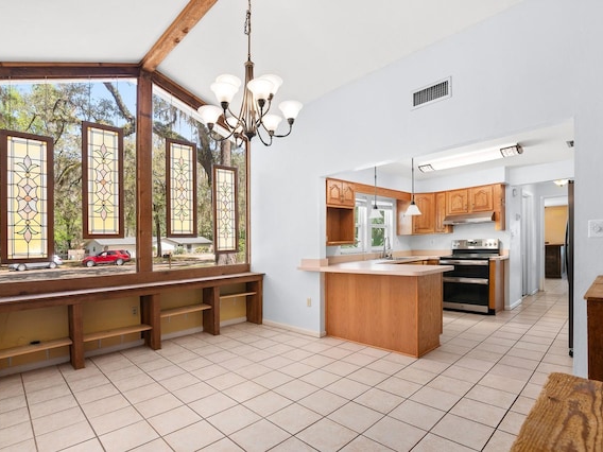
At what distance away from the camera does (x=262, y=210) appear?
5.10 meters

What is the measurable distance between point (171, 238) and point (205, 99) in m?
1.99

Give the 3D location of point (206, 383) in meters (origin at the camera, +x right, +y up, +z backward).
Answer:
(-0.84, -1.39, -2.99)

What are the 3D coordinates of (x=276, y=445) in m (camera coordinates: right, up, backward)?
(-0.16, -1.34, -2.10)

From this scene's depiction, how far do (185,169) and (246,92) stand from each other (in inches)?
83.1

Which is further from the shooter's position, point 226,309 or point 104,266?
point 226,309

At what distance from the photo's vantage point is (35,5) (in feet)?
8.43

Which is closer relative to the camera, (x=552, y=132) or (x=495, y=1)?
(x=495, y=1)

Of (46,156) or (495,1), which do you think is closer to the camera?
(495,1)

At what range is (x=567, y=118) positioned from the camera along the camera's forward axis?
8.34ft

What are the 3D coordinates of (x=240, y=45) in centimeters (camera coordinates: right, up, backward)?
(-65, 192, -362)

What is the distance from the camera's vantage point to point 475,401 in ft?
8.65

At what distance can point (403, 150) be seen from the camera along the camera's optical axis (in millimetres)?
3442

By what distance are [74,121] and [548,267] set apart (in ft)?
39.2

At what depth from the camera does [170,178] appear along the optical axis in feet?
14.2

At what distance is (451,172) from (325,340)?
4047 millimetres

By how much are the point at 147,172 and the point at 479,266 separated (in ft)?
17.0

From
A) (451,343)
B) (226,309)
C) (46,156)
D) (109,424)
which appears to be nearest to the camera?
(109,424)

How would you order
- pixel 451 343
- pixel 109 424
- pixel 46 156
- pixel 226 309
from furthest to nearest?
pixel 226 309 > pixel 451 343 > pixel 46 156 > pixel 109 424

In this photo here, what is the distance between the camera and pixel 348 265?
14.6 feet

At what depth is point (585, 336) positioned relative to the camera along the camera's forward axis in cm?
246

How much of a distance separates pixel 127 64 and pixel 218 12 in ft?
4.94

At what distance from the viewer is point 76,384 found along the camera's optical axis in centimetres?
297
